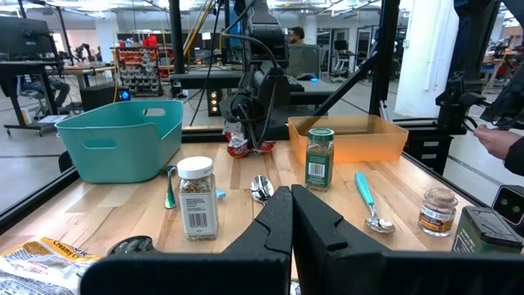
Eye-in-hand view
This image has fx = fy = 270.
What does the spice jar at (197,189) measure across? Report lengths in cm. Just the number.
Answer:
4.6
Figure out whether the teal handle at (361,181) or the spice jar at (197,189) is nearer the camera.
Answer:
spice jar
